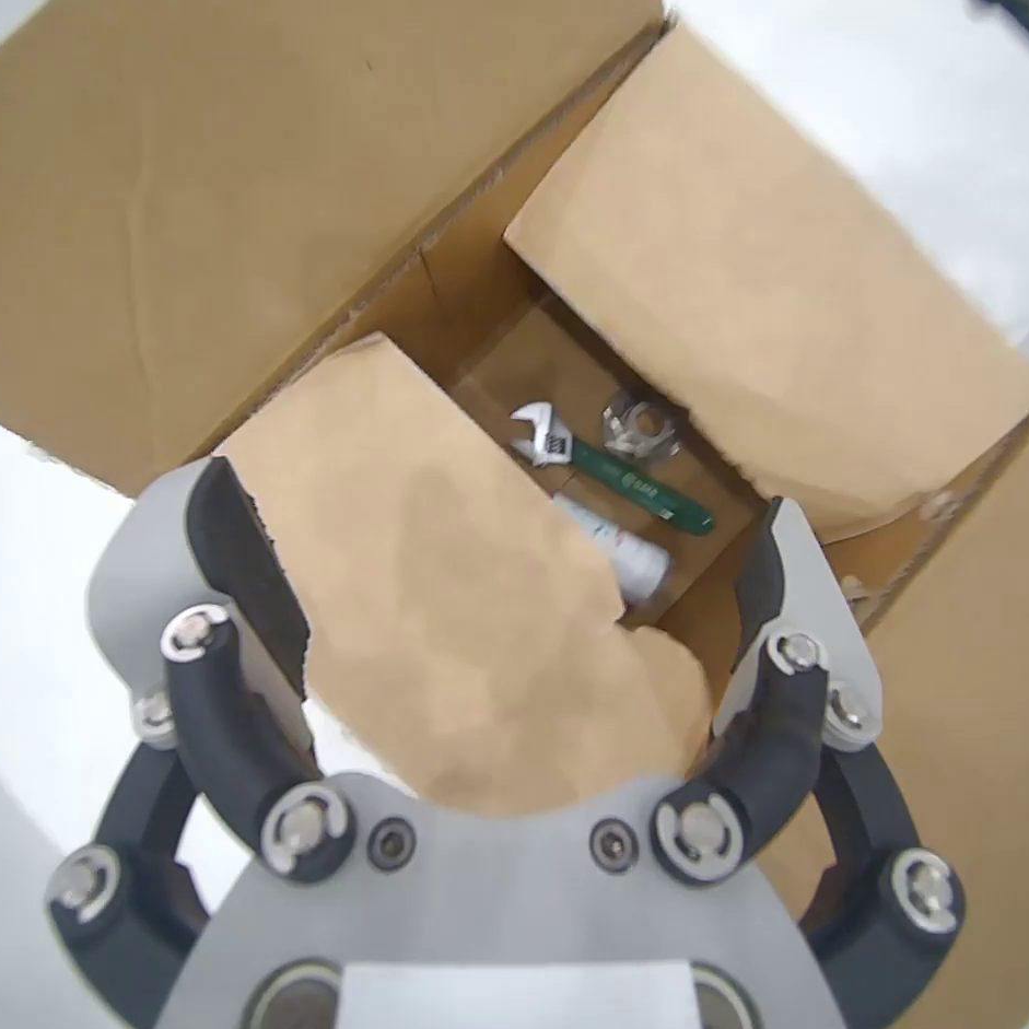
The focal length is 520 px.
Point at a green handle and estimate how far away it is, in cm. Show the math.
Location: (655, 497)
Edges: (572, 452), (711, 529)
Apparent size = sqrt((711 - 572)^2 + (529 - 452)^2) = 159 px
Actual size ≈ 10.0 cm
Distance from the camera = focal length * actual size / apparent size = 520 * 10.0 / 159 = 32.7 cm
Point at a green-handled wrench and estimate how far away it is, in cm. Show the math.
Location: (553, 445)
Edges: (512, 414), (691, 534)
Apparent size = sqrt((691 - 512)^2 + (534 - 414)^2) = 216 px
Actual size ≈ 14.0 cm
Distance from the camera = focal length * actual size / apparent size = 520 * 14.0 / 216 = 33.7 cm
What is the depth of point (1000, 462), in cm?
20.4
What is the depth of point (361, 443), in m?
0.221
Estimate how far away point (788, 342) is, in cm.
22.8
